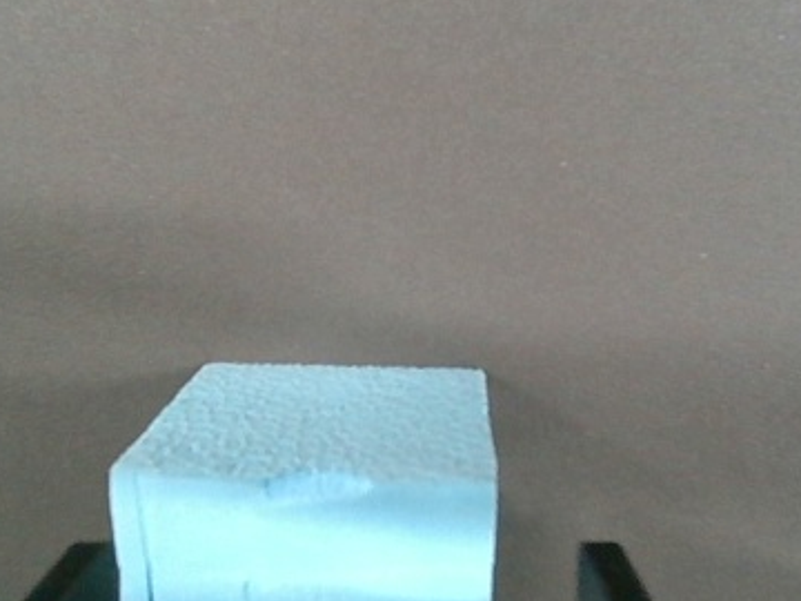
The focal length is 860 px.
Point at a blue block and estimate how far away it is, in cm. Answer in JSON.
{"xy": [303, 506], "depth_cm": 12.2}
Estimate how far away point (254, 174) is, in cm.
17.0
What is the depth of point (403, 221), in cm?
17.1
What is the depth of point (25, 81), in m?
0.17
